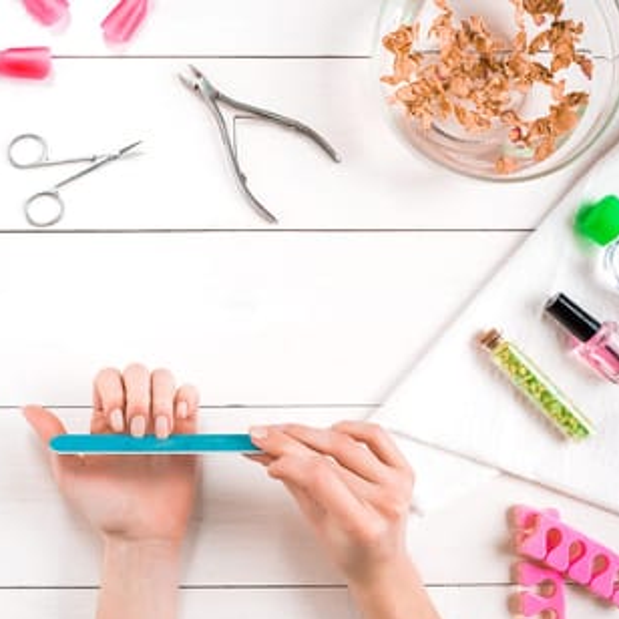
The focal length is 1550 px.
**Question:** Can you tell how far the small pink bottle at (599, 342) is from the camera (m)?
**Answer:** About 1.12 meters.

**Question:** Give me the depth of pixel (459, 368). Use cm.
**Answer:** About 114 centimeters.

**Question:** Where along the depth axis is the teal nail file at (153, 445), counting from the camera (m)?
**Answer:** About 1.06 meters.

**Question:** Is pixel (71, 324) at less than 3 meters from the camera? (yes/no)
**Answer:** Yes.

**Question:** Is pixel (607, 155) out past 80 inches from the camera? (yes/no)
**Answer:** No.

